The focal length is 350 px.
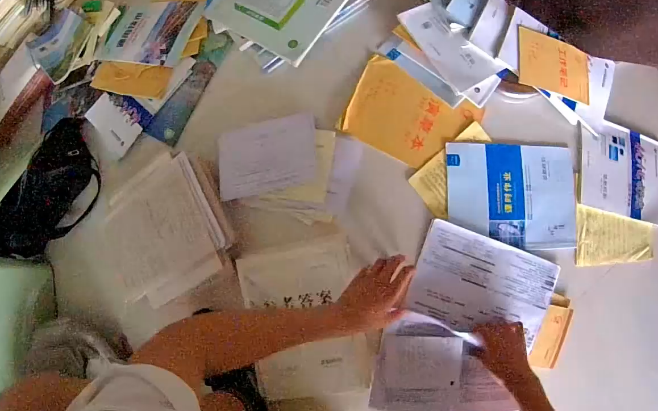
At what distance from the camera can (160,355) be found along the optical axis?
614 mm

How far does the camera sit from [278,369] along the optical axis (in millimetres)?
623

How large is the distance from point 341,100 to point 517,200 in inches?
16.04

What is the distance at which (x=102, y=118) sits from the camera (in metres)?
0.732

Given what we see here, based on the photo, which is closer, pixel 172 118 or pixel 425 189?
pixel 425 189

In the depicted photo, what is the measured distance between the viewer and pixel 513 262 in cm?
60.9

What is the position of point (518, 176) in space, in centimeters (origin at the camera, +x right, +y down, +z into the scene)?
(38.4, -5.7, 62.8)

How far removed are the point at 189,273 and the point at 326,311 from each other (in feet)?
0.885

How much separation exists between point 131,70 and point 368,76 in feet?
1.929

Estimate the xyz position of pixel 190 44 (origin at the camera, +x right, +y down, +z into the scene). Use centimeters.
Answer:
(-32.5, -39.1, 72.6)

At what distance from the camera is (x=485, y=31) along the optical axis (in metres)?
0.612

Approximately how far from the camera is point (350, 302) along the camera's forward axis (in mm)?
630

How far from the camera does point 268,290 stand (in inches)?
25.08

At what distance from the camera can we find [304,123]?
66.5 centimetres

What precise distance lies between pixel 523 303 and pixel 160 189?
753mm

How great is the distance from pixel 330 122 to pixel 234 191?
9.00 inches

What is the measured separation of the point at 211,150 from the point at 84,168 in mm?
365

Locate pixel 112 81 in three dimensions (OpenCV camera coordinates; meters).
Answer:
(-0.557, -0.326, 0.739)

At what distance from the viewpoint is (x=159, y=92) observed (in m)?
0.727
